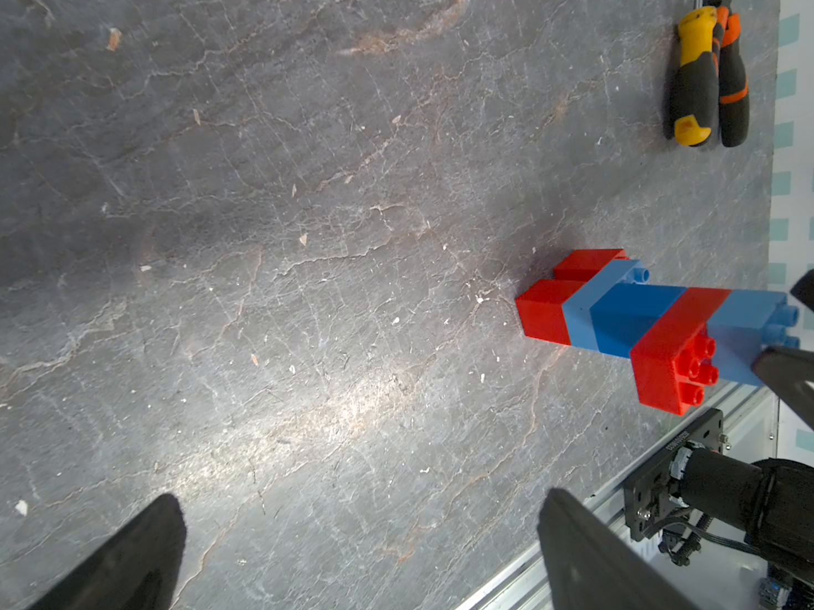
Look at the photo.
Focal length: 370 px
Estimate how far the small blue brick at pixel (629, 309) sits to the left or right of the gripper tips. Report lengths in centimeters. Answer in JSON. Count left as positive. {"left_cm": -15.9}
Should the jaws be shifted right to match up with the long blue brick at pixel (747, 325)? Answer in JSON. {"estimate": true}
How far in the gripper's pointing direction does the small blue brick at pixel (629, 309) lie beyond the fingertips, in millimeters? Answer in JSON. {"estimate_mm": 130}
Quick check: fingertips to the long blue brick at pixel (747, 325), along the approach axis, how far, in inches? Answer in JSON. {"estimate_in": 3.4}
